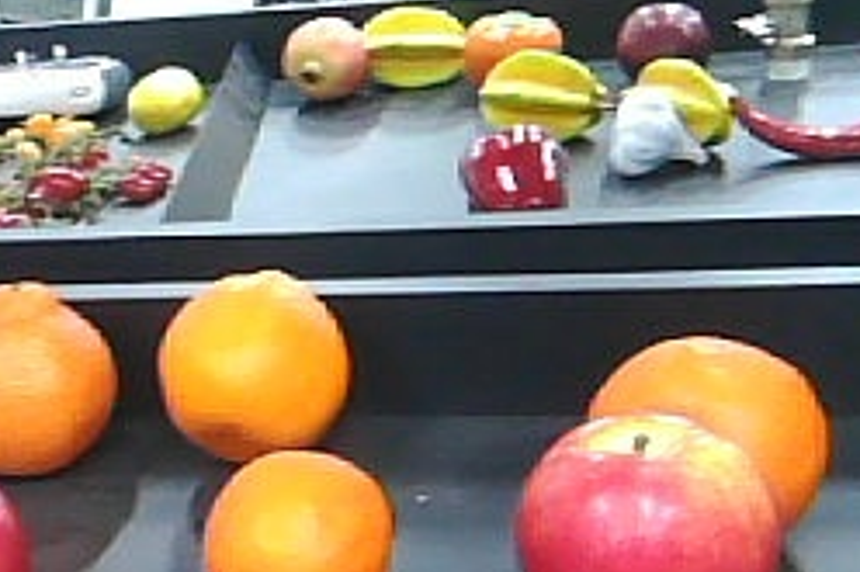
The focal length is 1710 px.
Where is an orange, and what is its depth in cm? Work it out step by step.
Position in the image: (299, 528)
Edge pixels: (206, 547), (393, 547)
Size in the image = 393 - 206 = 187 px
Real size ≈ 7.3 cm
Distance = focal length · real size / size in the image = 1710 · 7.3 / 187 = 66.8 cm
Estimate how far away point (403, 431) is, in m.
0.87
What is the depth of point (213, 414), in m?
0.82
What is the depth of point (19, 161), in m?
1.47
